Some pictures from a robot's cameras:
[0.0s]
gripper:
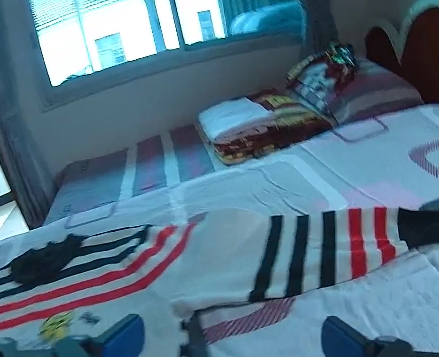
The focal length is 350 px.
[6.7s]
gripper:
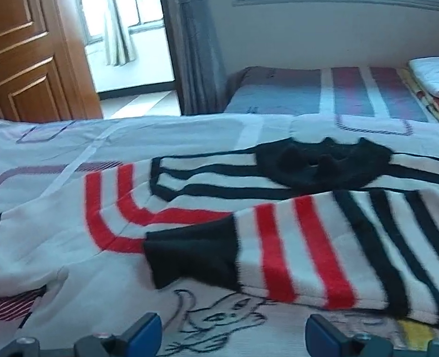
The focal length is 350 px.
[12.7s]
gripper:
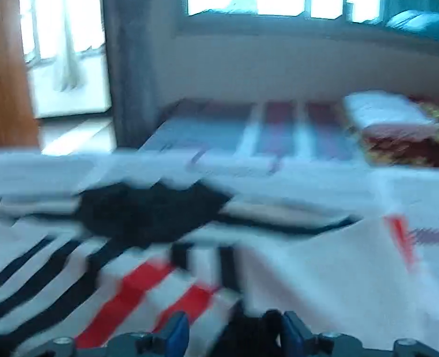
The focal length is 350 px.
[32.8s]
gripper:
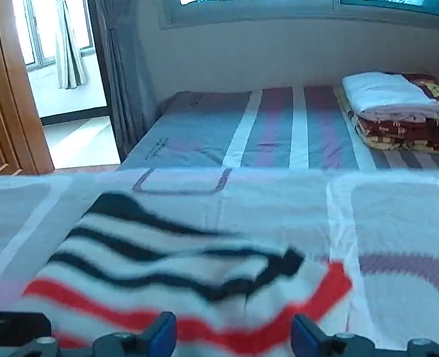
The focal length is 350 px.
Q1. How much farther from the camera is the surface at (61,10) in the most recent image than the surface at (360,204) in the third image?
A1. 2.63 meters

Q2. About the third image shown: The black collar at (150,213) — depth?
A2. approx. 0.31 meters

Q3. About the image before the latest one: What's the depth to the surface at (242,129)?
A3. approx. 1.40 meters

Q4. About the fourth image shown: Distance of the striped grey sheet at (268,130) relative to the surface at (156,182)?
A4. approx. 0.89 meters

